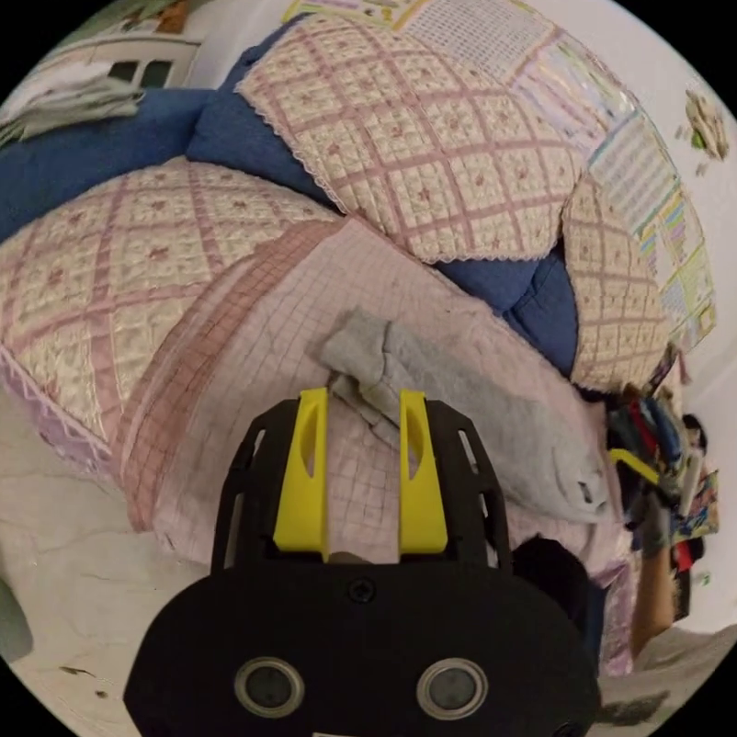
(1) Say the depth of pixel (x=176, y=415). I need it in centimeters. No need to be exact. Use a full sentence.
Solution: Along the camera's viewing axis, pixel (x=176, y=415) is 26 centimeters out.
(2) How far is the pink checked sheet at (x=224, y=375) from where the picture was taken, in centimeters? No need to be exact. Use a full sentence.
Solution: The pink checked sheet at (x=224, y=375) sits 32 centimeters from the camera.
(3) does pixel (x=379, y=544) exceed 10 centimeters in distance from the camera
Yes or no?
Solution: yes
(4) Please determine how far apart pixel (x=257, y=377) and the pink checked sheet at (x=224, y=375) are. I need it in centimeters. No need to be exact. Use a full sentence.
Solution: The direct distance between pixel (x=257, y=377) and the pink checked sheet at (x=224, y=375) works out to 5 centimeters.
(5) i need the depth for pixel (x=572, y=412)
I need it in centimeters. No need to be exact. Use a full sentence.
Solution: Pixel (x=572, y=412) lies at roughly 99 centimeters from the camera.
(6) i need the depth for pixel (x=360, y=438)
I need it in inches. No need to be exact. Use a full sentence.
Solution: The range from the camera to pixel (x=360, y=438) is 15 inches.
